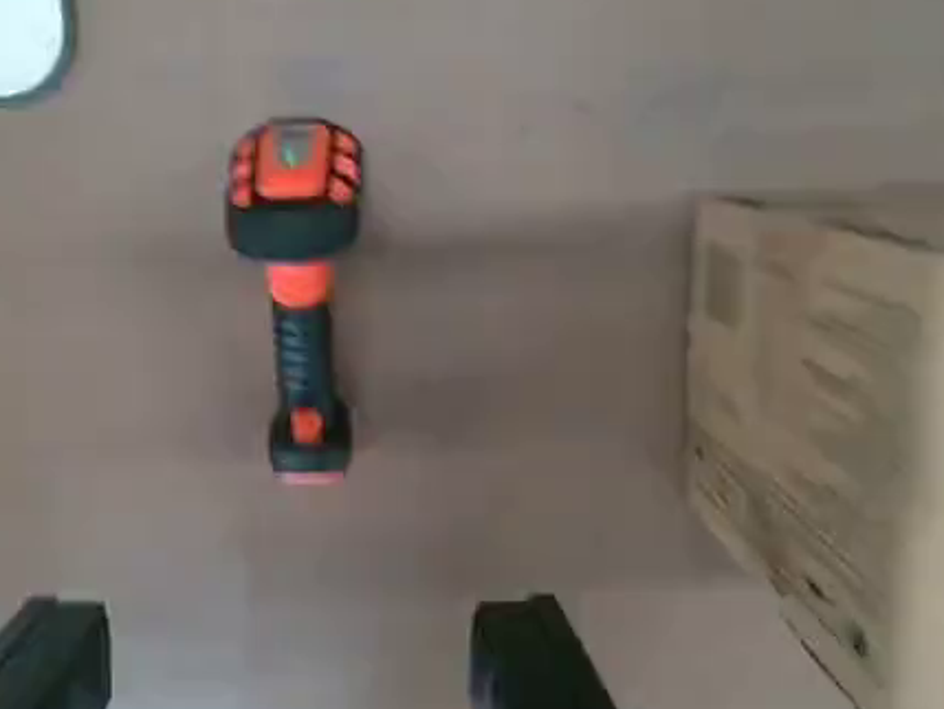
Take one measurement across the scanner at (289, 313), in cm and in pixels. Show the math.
Real size: about 19.9 cm
Opposite edges: (282, 479), (298, 119)
Size in the image = sqrt((298 - 282)^2 + (479 - 119)^2) = 360 px
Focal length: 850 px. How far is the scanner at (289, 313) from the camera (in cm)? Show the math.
Depth = focal length * real size / size in the image = 850 * 19.9 / 360 = 47.0 cm
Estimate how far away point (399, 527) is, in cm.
56.3
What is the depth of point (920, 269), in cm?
29.5
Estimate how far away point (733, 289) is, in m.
0.454
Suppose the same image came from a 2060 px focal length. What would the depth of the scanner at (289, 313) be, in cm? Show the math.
Depth = focal length * real size / size in the image = 2060 * 19.9 / 360 = 113.9 cm
